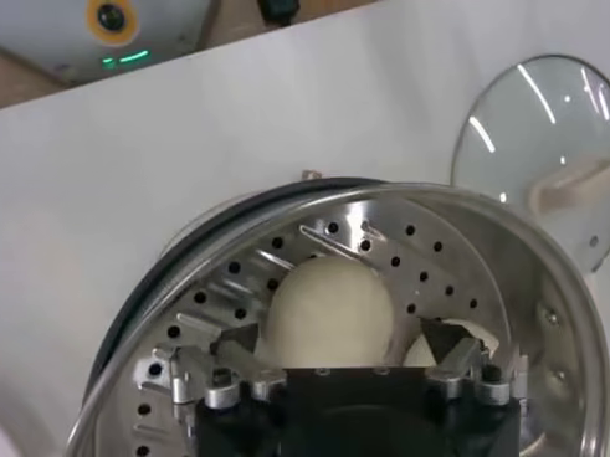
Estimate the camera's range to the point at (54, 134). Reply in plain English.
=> Estimated at 33.0 centimeters.
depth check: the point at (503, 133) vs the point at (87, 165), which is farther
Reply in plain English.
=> The point at (503, 133).
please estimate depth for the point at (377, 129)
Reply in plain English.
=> Maybe 40.8 centimeters.
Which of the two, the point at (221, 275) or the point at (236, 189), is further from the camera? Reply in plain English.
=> That would be the point at (236, 189).
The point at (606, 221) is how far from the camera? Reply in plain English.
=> Looks like 50.9 centimeters.
